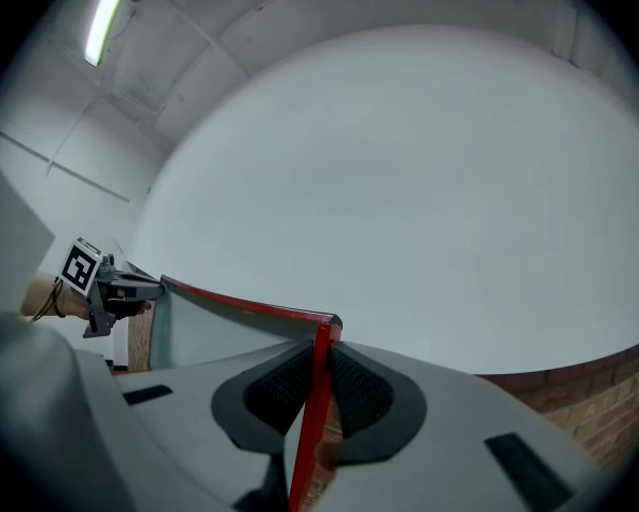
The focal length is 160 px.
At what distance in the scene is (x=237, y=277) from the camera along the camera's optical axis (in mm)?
217

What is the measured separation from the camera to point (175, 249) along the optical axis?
369 millimetres

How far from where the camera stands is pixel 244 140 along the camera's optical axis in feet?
1.23

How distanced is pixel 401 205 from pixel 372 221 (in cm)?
3.4

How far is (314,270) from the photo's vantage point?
168 millimetres

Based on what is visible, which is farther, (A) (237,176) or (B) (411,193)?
(A) (237,176)

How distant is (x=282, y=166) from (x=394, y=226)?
0.681 feet

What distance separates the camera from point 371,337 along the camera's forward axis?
0.13 metres

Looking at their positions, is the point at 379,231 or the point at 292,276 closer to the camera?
the point at 379,231

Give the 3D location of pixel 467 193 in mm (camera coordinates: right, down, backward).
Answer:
(146, -62, -121)

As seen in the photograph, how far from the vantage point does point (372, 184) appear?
168 millimetres

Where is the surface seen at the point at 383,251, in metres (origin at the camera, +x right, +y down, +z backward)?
(0.059, -0.004, -0.144)

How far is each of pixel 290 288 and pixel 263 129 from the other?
40.9 centimetres

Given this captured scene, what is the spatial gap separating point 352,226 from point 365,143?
0.421ft

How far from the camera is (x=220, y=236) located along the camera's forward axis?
269mm

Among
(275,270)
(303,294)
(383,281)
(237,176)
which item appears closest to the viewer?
(383,281)

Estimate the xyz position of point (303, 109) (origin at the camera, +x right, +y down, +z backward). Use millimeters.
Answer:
(-40, -335, -298)

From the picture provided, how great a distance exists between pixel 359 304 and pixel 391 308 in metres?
0.03

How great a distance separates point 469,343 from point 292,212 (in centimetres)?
22.9

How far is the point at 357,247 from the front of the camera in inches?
6.13

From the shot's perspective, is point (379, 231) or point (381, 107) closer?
point (379, 231)

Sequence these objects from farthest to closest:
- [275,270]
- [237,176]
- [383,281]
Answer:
1. [237,176]
2. [275,270]
3. [383,281]

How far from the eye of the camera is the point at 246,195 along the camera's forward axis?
0.27 metres
